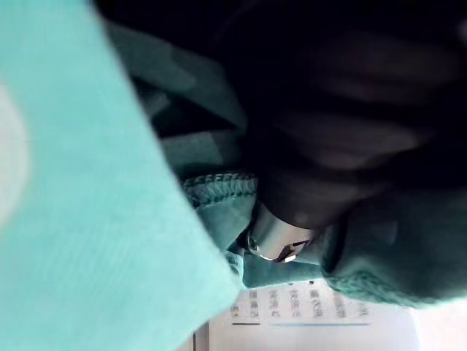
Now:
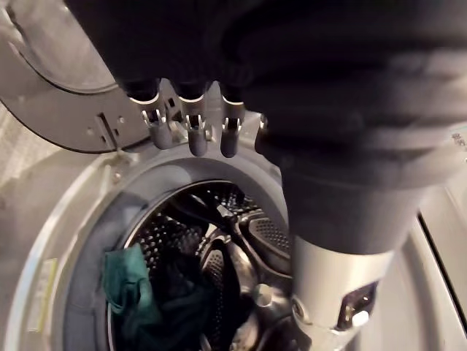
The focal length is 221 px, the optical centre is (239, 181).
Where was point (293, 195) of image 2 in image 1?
on the gripper
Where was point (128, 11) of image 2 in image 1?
moved
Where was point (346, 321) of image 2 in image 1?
on the gripper
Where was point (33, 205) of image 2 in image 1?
out of view
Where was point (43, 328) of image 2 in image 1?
out of view
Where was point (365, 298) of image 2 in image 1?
on the gripper
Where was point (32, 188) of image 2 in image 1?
out of view
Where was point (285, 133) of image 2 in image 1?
on the gripper
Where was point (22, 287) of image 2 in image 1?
out of view
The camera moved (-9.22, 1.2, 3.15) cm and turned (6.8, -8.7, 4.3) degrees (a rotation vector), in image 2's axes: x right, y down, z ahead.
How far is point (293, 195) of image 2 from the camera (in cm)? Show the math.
Same point in image 1: it moves with the camera, so can't triangulate
Estimated depth: about 6.9 cm
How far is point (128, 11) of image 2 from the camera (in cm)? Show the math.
Same point in image 1: it moved, so can't triangulate
Estimated depth: about 6.1 cm
